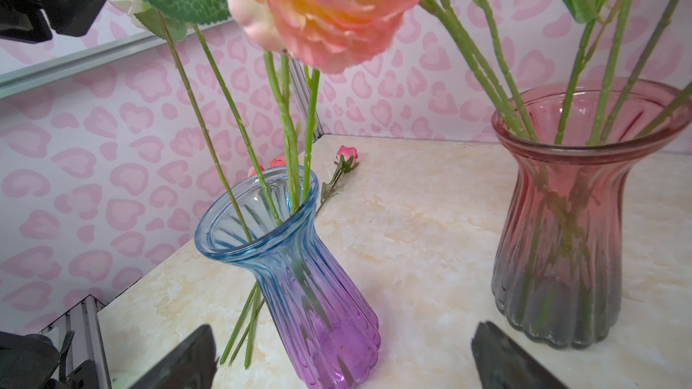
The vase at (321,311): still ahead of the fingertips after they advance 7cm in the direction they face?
Yes

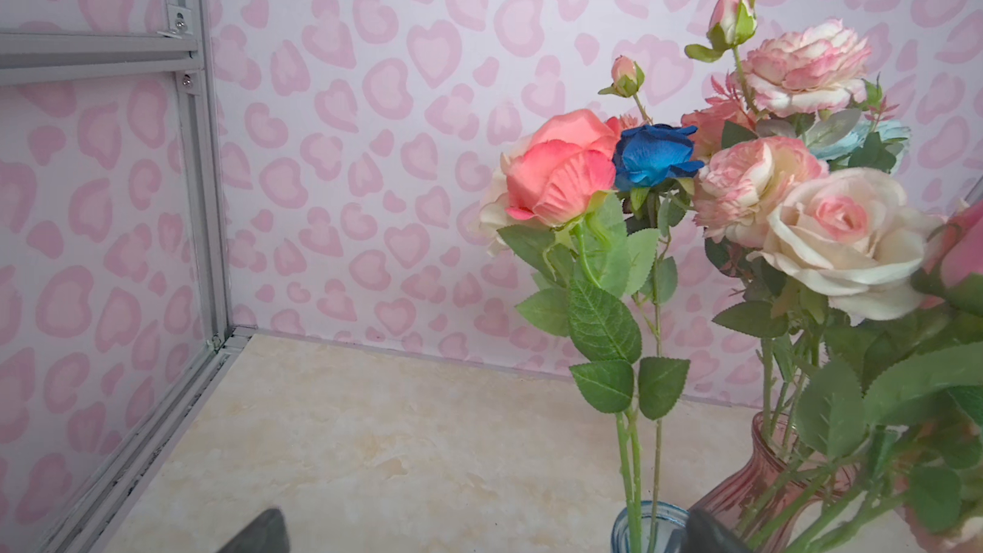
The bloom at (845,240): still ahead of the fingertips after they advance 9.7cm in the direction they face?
Yes

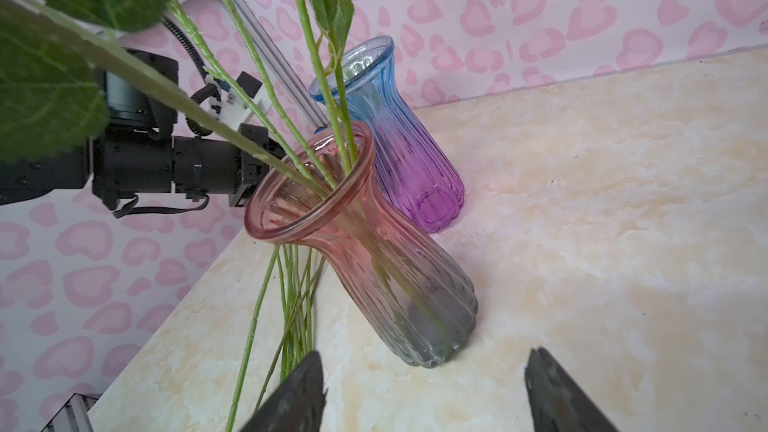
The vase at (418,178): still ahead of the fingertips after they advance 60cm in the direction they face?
No

